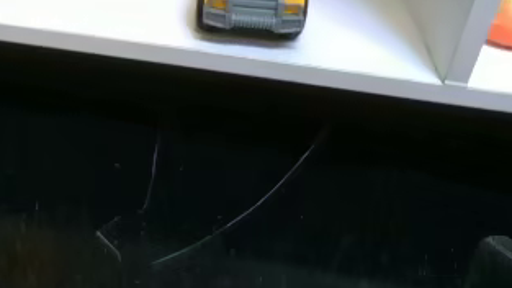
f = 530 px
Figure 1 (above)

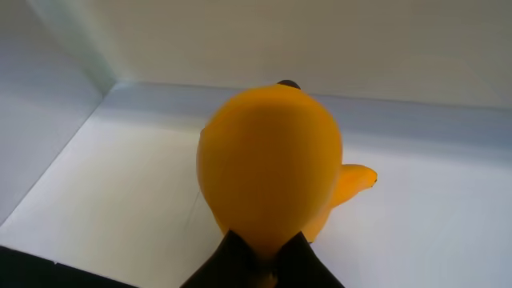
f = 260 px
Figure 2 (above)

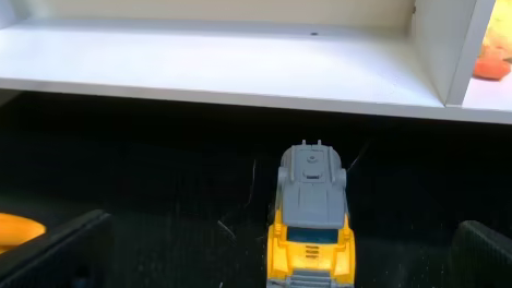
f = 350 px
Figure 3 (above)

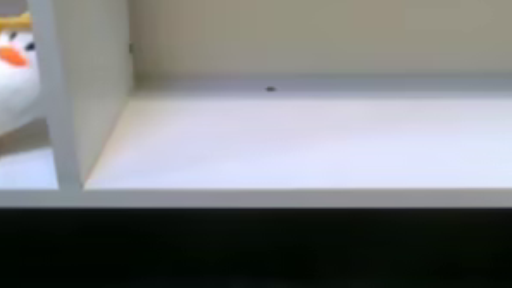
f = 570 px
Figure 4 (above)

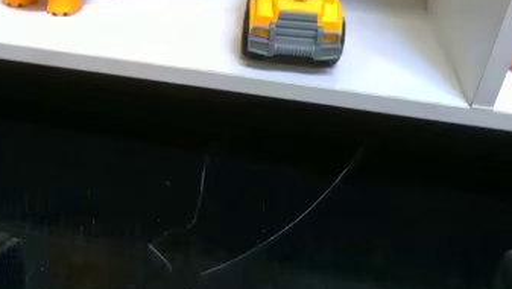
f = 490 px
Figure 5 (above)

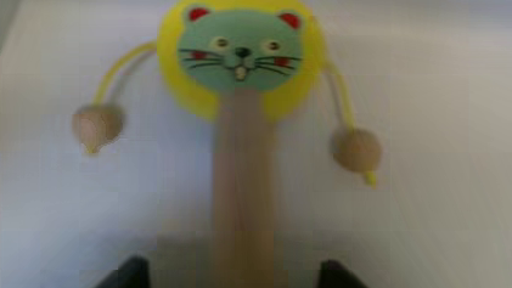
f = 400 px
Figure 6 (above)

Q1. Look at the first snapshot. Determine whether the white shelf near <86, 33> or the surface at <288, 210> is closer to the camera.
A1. The white shelf near <86, 33>.

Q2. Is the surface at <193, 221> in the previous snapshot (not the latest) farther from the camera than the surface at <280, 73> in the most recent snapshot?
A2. Yep.

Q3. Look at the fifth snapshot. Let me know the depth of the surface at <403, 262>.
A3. 311 millimetres.

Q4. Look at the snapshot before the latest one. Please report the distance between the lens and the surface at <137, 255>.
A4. 297 millimetres.

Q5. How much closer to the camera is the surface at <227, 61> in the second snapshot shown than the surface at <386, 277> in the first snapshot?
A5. 54 millimetres.

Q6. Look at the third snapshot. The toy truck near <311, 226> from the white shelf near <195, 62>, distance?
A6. 216 millimetres.

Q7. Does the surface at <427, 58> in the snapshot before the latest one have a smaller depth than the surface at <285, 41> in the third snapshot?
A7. Yep.

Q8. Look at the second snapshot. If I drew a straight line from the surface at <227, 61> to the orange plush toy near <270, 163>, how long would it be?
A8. 197 millimetres.

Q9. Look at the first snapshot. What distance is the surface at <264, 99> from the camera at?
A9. 431 millimetres.

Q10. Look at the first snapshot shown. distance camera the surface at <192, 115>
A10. 401 millimetres.

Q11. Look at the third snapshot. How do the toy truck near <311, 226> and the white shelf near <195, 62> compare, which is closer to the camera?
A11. The toy truck.

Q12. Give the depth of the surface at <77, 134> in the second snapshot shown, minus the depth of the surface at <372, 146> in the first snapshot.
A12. -127 millimetres.

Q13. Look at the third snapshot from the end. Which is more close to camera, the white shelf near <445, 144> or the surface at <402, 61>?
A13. The white shelf near <445, 144>.

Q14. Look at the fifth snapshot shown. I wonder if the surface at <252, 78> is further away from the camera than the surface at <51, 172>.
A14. Nope.

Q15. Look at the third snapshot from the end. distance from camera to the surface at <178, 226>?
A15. 419 millimetres.

